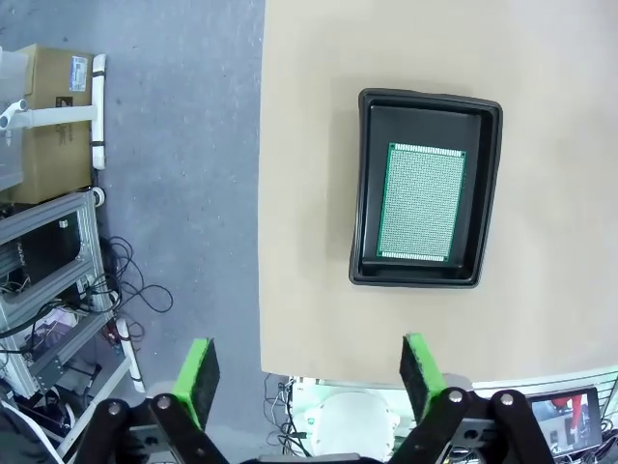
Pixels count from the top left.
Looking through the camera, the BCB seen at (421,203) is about 13.6 inches away.
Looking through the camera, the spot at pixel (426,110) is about 12.3 inches away.
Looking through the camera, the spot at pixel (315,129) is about 13.1 inches away.
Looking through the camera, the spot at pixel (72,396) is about 59.3 inches away.
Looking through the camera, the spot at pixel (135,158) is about 50.0 inches away.
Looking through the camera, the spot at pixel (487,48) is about 11.2 inches away.
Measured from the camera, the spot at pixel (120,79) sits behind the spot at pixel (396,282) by 32.2 inches.
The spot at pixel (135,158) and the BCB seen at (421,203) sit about 50.0 inches from each other.
